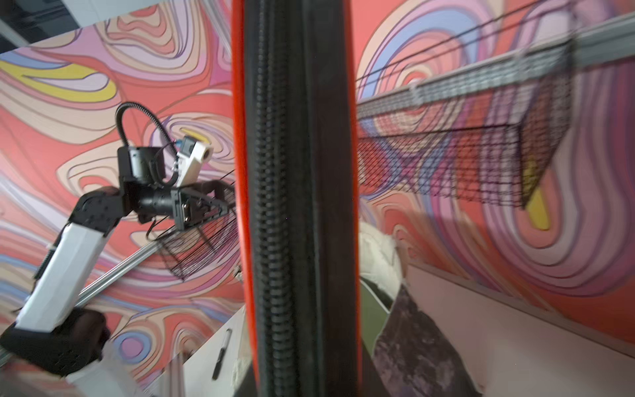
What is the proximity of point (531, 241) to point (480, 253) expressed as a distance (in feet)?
0.35

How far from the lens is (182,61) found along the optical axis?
714 millimetres

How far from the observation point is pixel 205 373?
2.285ft

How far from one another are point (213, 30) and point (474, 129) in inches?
31.98

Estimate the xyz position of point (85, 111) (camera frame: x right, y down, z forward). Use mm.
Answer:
(-609, -221, 609)

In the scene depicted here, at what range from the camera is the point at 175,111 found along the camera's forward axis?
72.3cm

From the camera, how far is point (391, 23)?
393mm

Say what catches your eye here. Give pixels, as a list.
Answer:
- rectangular case [295,206]

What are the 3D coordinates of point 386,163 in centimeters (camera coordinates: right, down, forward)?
(21.4, -8.5, 59.8)

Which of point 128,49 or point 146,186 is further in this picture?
point 128,49

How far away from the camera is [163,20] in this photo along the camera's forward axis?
0.67 m

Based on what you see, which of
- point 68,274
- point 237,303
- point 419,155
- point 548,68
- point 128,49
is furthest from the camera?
point 237,303

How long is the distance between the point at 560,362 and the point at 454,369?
23.0 cm

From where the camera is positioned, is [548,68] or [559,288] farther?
[559,288]

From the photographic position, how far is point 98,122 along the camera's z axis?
625mm

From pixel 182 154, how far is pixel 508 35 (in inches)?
20.52

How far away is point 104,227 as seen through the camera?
1.284ft

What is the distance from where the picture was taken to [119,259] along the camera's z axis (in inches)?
27.20
